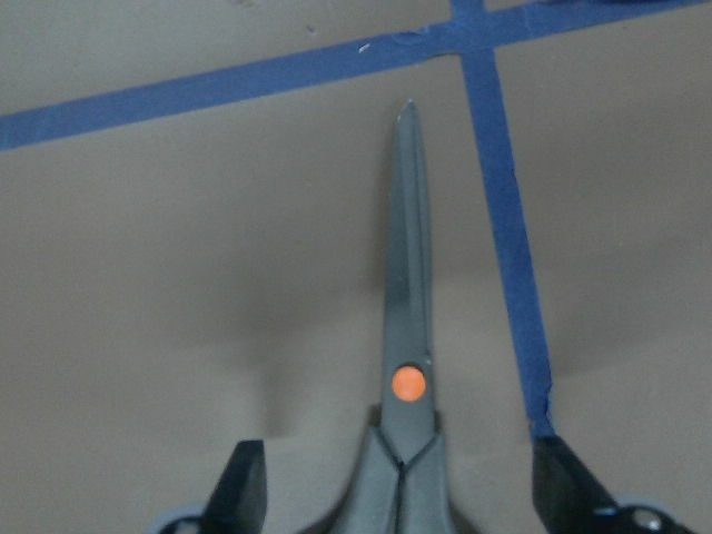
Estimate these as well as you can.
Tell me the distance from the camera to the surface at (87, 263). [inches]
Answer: 6.2 inches.
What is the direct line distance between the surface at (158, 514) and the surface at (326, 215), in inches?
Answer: 4.3 inches.
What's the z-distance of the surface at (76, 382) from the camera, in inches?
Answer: 6.4 inches.
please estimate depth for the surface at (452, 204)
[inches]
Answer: 6.1 inches.
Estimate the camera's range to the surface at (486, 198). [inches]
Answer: 6.1 inches.
